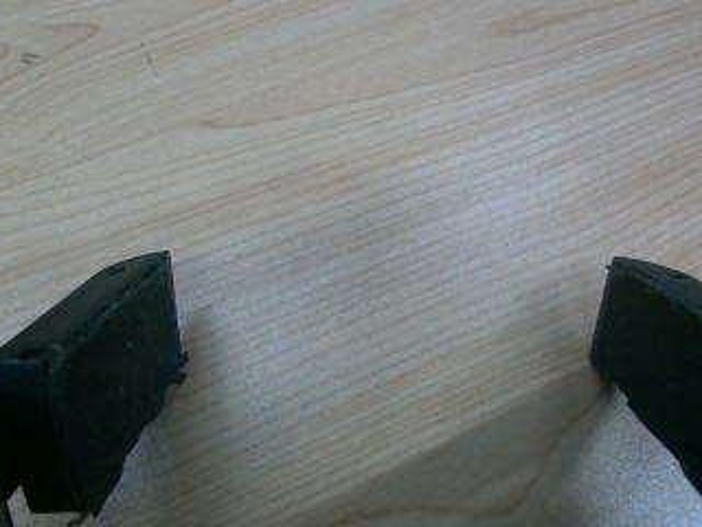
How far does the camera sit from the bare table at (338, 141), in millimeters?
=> Depth: 147 millimeters.
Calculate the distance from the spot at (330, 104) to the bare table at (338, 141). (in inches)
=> Estimated: 0.5 inches.
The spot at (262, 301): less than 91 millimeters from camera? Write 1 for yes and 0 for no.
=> 0
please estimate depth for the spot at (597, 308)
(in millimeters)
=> Roughly 136 millimeters.
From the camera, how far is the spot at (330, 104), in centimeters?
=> Maybe 15.1 centimeters.
